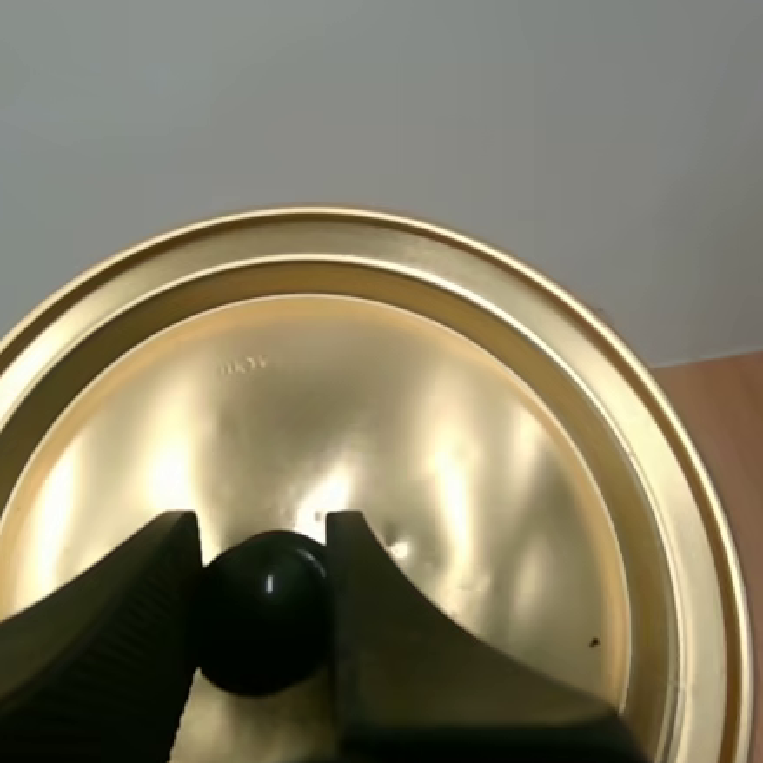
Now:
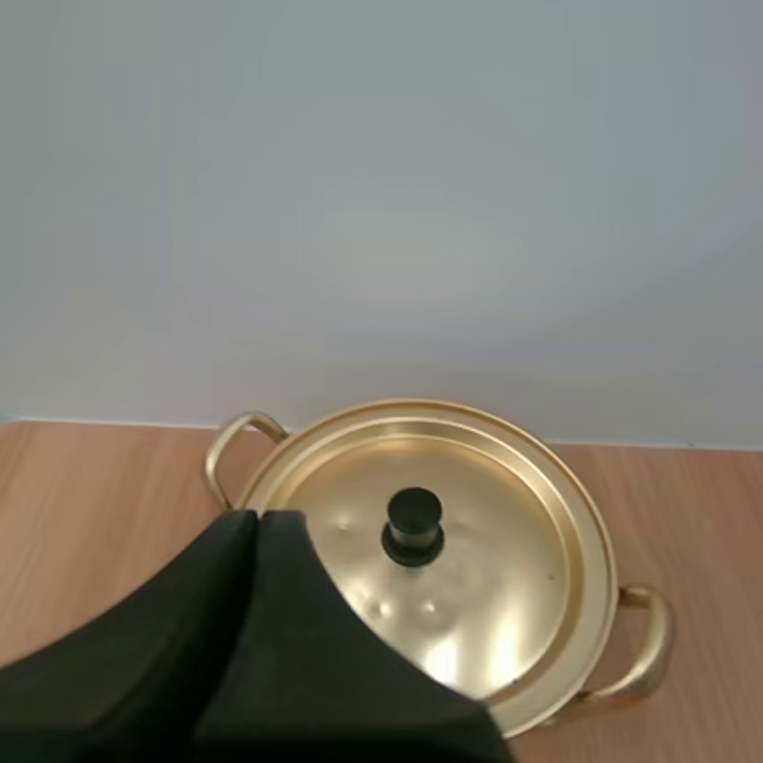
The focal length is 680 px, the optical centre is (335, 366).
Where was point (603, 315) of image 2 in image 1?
[593, 276]
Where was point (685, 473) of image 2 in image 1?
[704, 386]
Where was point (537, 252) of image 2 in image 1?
[522, 243]
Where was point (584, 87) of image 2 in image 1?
[519, 120]
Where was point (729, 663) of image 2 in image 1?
[752, 540]
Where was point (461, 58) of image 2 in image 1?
[415, 125]
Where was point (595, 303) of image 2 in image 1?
[583, 269]
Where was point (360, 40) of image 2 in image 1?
[336, 133]
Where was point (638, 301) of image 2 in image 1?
[619, 259]
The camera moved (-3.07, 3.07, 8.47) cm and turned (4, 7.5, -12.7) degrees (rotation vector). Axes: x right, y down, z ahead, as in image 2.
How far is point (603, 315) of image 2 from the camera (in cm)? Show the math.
In image 1: (593, 276)
Lens distortion: small
Without the rotation = (593, 276) rotated by (-4, -7.5, 12.7) degrees = (503, 373)
Shift in x = 503 - 603 = -100 px
Pixels from centre = 503 - 335 = 168 px
Depth = (focal length * move right - pixels from centre * move ahead) / shift = (680 * (-3.07) - 168 * 8.47) / (-100) = (-2087.6 - 1422.96) / (-100) = -3510.56 / (-100) = 35.1 cm
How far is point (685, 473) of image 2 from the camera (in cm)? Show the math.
In image 1: (704, 386)
Lens distortion: small
Without the rotation = (704, 386) rotated by (-4, -7.5, 12.7) degrees = (581, 498)
Shift in x = 581 - 685 = -104 px
Pixels from centre = 581 - 335 = 246 px
Depth = (focal length * move right - pixels from centre * move ahead) / shift = (680 * (-3.07) - 246 * 8.47) / (-104) = (-2087.6 - 2083.62) / (-104) = -4171.22 / (-104) = 40.1 cm
